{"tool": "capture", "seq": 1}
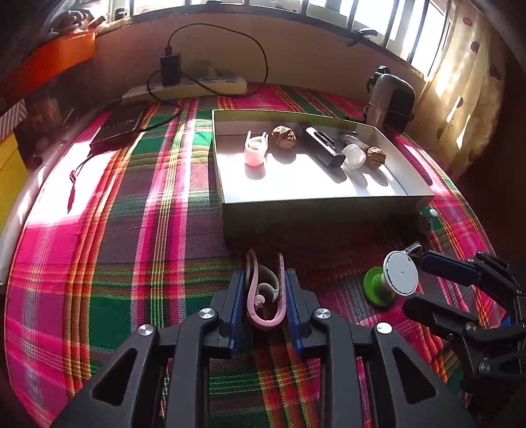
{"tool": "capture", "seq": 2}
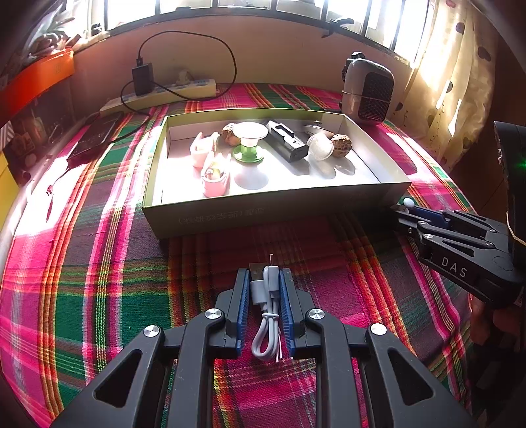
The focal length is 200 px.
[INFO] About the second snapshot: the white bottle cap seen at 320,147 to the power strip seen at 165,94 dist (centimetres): 32.3
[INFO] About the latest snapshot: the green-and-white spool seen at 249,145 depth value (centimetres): 19.2
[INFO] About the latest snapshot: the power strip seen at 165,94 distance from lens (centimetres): 30.5
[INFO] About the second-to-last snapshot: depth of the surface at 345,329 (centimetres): 6.8
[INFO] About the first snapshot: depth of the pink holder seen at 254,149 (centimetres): 18.6
